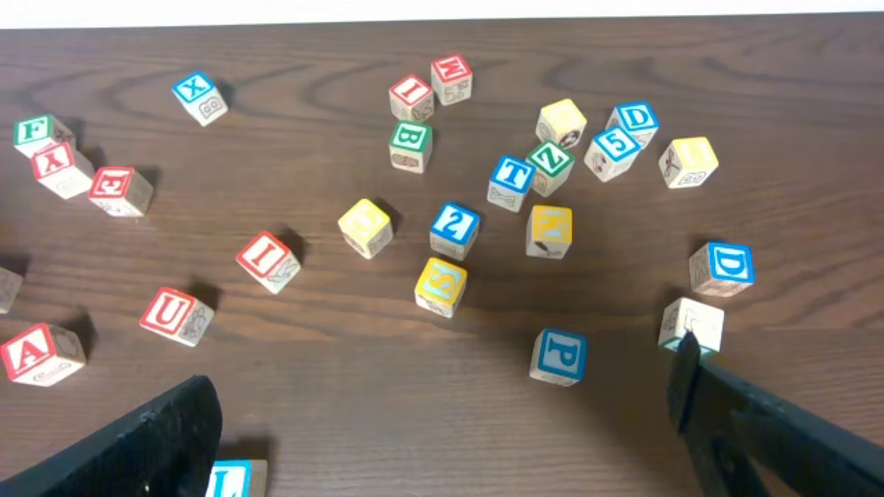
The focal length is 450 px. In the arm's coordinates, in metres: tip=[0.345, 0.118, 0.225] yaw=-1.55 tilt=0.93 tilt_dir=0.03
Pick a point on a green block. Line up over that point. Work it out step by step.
Green block: at (412, 133)
Going straight down, the gripper lands at: (444, 465)
Offset right in the picture ≈ -0.027 m
Offset up in the picture ≈ 0.252 m
Picture right, in the arm's axes = (cos(yaw), sin(yaw)) = (cos(-1.55), sin(-1.55)) = (0.021, -1.000)
Picture up, in the arm's axes = (-sin(yaw), cos(yaw)) = (1.000, 0.021)
Move = offset right · picture right + offset up · picture up = -0.027 · (0.021, -1.000) + 0.252 · (1.000, 0.021) = (0.251, 0.032) m
Goal = tip + move = (0.345, 0.118) + (0.251, 0.032) = (0.596, 0.150) m
Length of the move = √(0.251² + 0.032²) = 0.253 m
Already lined up (within 0.02 m)? 0.253 ≥ 0.02, so no
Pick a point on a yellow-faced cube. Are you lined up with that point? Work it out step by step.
Yellow-faced cube: at (366, 227)
Going straight down, the gripper lands at: (444, 465)
Offset right in the picture ≈ -0.059 m
Offset up in the picture ≈ 0.161 m
Picture right, in the arm's axes = (cos(yaw), sin(yaw)) = (cos(-1.55), sin(-1.55)) = (0.021, -1.000)
Picture up, in the arm's axes = (-sin(yaw), cos(yaw)) = (1.000, 0.021)
Move = offset right · picture right + offset up · picture up = -0.059 · (0.021, -1.000) + 0.161 · (1.000, 0.021) = (0.160, 0.062) m
Goal = tip + move = (0.345, 0.118) + (0.160, 0.062) = (0.505, 0.180) m
Length of the move = √(0.160² + 0.062²) = 0.172 m
Lined up (within 0.02 m)? 0.172 ≥ 0.02, so no
